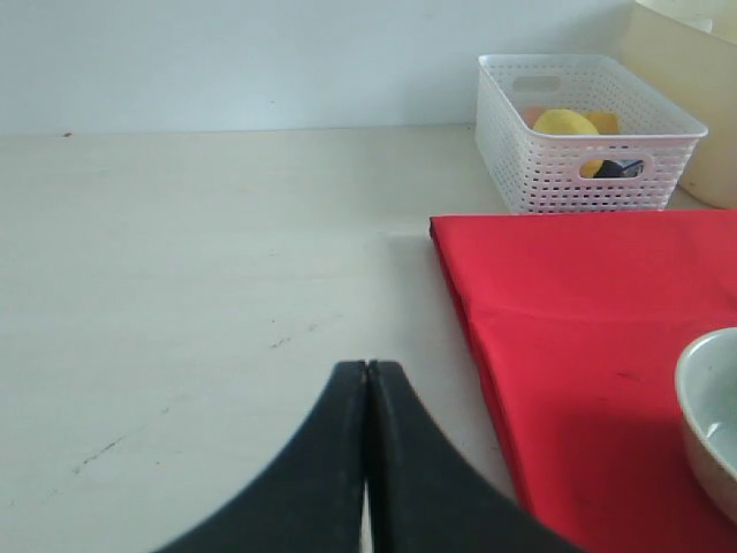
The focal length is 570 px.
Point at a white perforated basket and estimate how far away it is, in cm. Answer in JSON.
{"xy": [533, 166], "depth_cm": 46.6}
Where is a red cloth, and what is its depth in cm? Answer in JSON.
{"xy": [582, 308], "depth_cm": 39.3}
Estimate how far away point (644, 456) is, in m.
0.299
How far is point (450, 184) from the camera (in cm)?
56.8
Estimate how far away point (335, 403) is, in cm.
9.5
